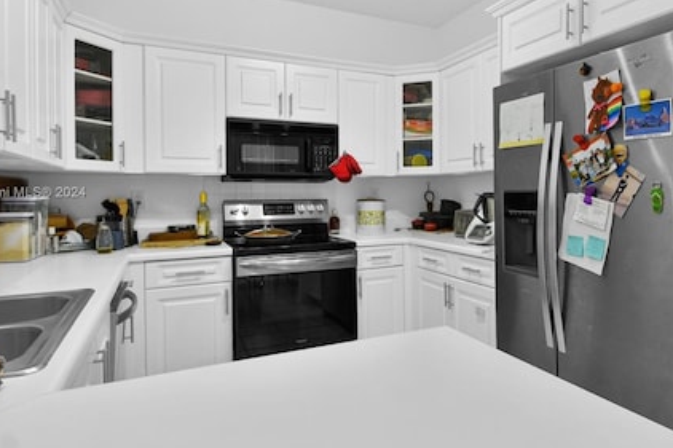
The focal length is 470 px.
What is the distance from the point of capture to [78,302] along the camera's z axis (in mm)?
1561

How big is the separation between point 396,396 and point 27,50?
1994mm

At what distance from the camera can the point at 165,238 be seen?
3105 millimetres

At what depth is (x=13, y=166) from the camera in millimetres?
2500

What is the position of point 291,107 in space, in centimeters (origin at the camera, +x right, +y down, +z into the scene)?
(-29, -80, 322)

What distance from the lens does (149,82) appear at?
2935 millimetres

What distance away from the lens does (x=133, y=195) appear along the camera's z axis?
3.22m

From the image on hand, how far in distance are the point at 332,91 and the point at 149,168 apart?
1.29 m

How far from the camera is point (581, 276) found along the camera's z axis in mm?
1778

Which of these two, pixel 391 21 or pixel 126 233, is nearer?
pixel 126 233

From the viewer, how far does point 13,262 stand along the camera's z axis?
240 cm

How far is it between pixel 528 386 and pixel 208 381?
0.38 m

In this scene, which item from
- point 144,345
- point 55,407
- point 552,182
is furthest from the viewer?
point 144,345

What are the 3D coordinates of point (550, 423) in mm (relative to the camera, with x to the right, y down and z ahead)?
(212, 195, 453)

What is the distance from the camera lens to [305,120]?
10.7ft

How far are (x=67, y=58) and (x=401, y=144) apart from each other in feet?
6.86

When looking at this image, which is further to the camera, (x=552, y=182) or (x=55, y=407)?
(x=552, y=182)

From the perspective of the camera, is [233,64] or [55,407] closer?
[55,407]

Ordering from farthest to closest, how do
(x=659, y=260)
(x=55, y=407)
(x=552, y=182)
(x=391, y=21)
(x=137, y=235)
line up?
(x=391, y=21) > (x=137, y=235) > (x=552, y=182) > (x=659, y=260) > (x=55, y=407)

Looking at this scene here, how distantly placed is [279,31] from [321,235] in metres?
1.55

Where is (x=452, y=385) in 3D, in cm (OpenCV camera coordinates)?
(14, 19, 55)

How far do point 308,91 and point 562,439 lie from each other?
3.08 meters

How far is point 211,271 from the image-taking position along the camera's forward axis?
2.81 meters
